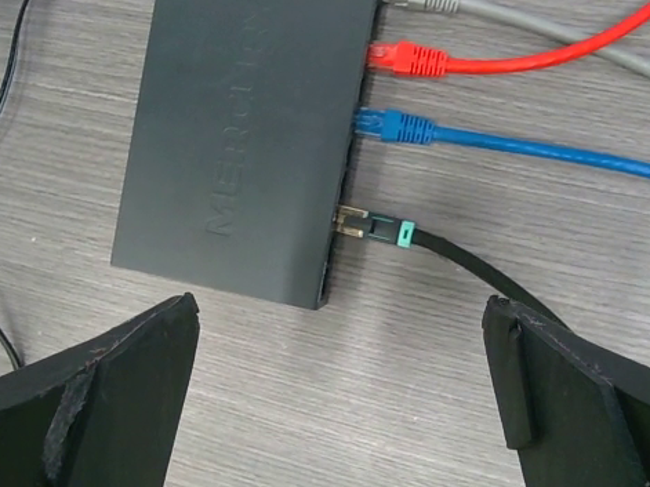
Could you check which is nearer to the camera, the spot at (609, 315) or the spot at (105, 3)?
spot at (609, 315)
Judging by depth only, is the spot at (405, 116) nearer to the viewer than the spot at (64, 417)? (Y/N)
N.
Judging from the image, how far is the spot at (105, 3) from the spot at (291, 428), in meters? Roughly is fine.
0.23
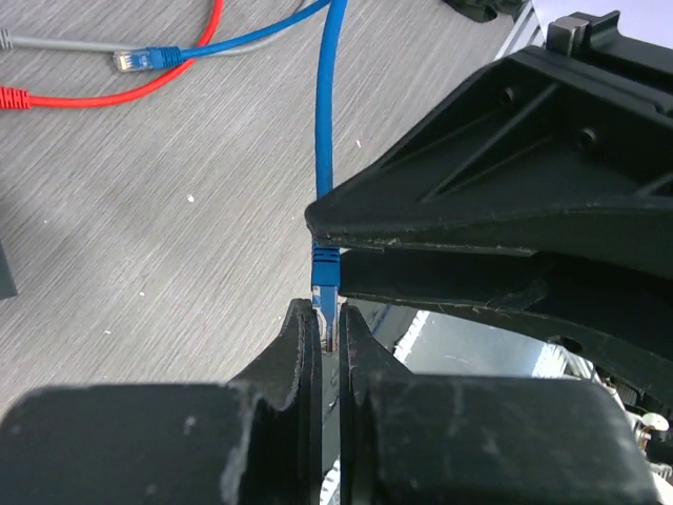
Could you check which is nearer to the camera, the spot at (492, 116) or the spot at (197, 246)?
spot at (492, 116)
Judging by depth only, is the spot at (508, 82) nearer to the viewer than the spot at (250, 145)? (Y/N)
Y.
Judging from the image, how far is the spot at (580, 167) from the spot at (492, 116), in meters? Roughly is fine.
0.03
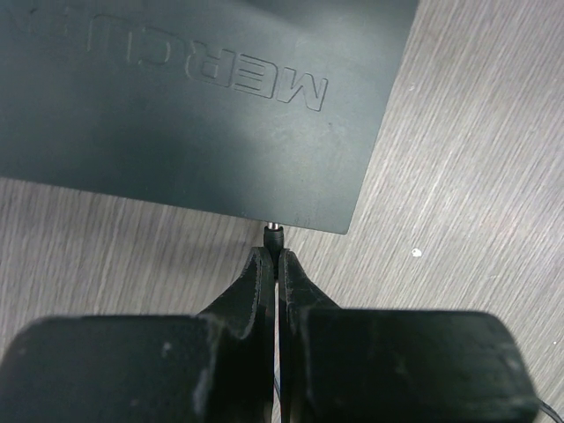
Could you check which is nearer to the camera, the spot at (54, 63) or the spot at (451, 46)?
spot at (54, 63)
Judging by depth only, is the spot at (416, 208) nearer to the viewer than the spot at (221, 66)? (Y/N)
N.
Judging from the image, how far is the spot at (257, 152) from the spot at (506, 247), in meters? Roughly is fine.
0.16
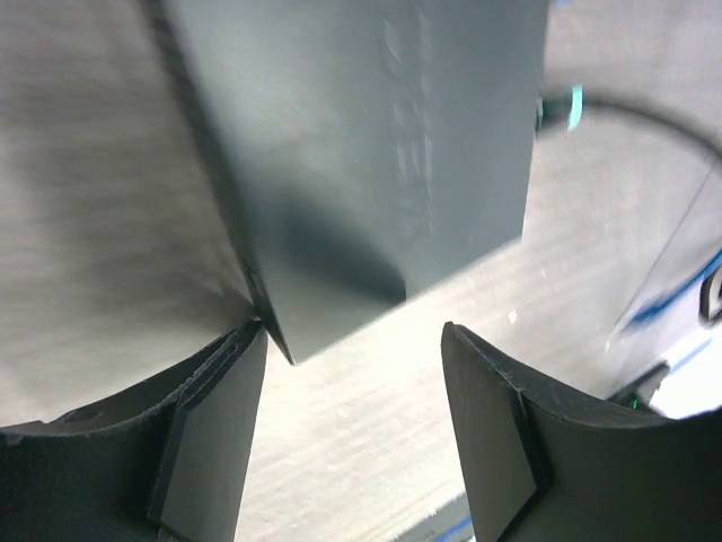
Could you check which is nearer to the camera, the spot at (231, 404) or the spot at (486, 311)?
spot at (231, 404)
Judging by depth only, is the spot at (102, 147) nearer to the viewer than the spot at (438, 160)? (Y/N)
Y.
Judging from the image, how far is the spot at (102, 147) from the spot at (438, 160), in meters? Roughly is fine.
0.08
